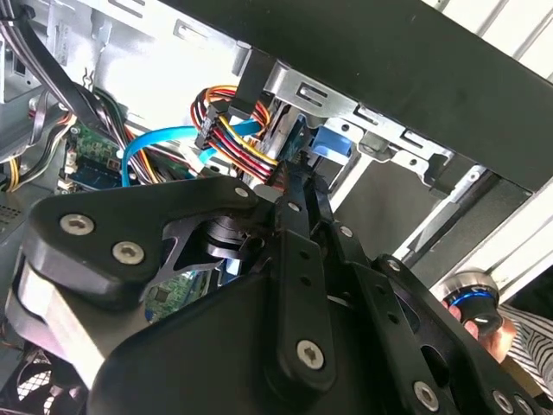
Does the spot at pixel (x=501, y=194) or the spot at pixel (x=440, y=110) sit farther from the camera?
The spot at pixel (x=501, y=194)
Tell me the distance from the viewpoint to the spot at pixel (x=115, y=170). Use millimeters.
Approximately 314 mm
Find which of the spot at pixel (x=186, y=110) and the spot at pixel (x=173, y=17) lies farther from the camera.
The spot at pixel (x=186, y=110)
